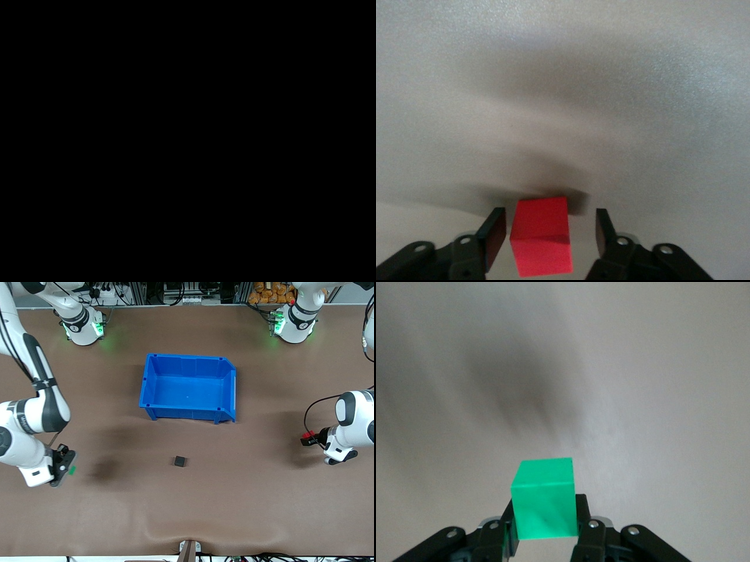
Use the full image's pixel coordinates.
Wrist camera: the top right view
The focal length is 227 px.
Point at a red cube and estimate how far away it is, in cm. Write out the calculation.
Pixel: (541, 239)
Edge pixels: (510, 239), (569, 234)
Size in pixels = √((569 - 510)² + (239 - 234)²) = 59 px
True size ≈ 3.3 cm
Depth = focal length · true size / size in pixels = 227 · 3.3 / 59 = 12.7 cm
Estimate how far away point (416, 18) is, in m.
0.115
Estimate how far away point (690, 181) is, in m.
0.154
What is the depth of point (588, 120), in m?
0.136
